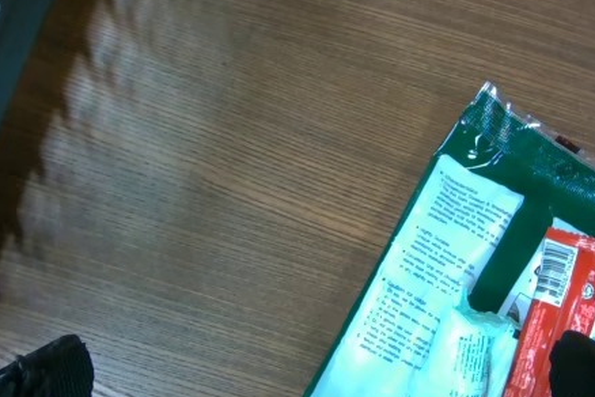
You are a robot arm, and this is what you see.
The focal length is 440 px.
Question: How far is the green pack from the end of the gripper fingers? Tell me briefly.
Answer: The gap is 20 centimeters.

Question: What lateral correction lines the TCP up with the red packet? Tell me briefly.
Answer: It comes to 13 centimeters right.

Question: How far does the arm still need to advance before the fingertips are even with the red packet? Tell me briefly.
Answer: I'd say 11 centimeters.

